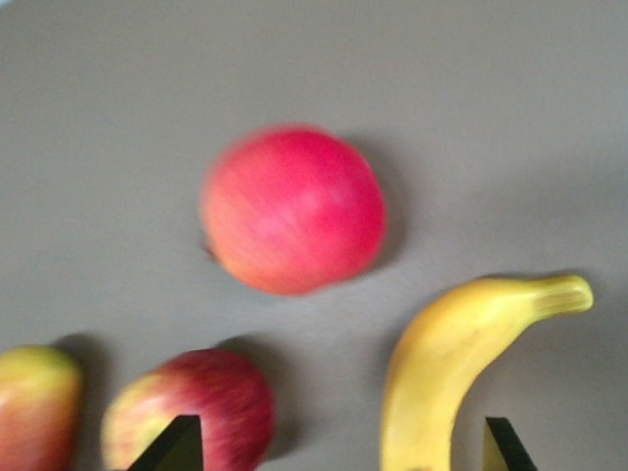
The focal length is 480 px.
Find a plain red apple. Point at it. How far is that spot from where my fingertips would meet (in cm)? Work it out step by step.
Where the fingertips would meet: at (342, 442), depth ≈ 16.4 cm
Plain red apple: at (296, 207), depth ≈ 17.6 cm
Ahead = object depth - fingertip depth = 17.6 - 16.4 = 1.2 cm
Right of the fingertips ≈ -1.8 cm
Down from the fingertips ≈ -8.2 cm
Total distance = sqrt(ahead^2 + right^2 + down^2) = sqrt(1.2^2 + (-1.8)^2 + (-8.2)^2) = 8.5 cm
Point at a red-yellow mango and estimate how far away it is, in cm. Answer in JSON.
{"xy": [17, 423], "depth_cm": 24.4}
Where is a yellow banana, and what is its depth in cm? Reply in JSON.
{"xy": [436, 429], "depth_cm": 20.7}
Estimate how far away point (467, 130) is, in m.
0.234
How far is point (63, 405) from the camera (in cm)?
26.1
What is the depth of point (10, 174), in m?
0.297
